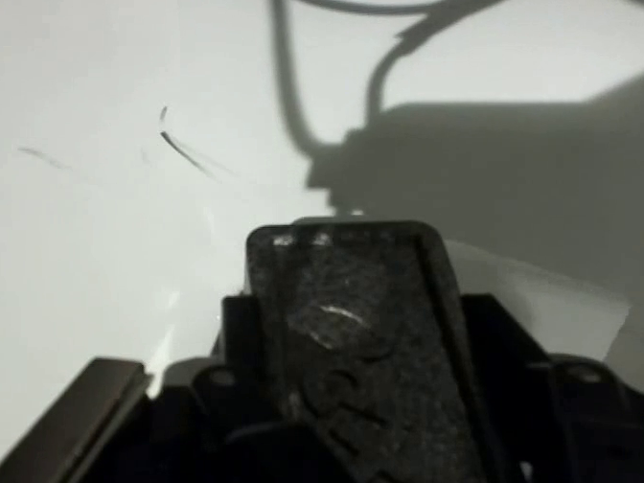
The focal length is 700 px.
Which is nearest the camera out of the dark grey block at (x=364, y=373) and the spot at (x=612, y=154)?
the dark grey block at (x=364, y=373)
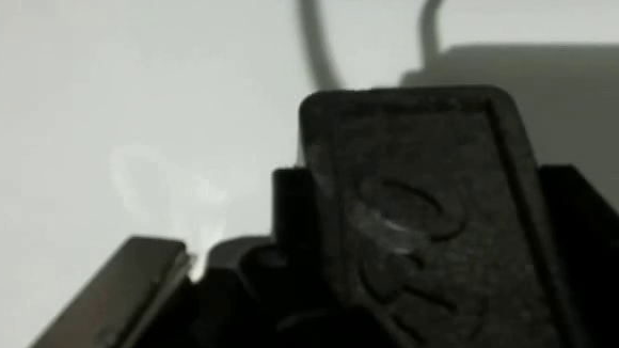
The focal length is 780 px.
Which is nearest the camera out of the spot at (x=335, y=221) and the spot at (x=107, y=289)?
the spot at (x=107, y=289)
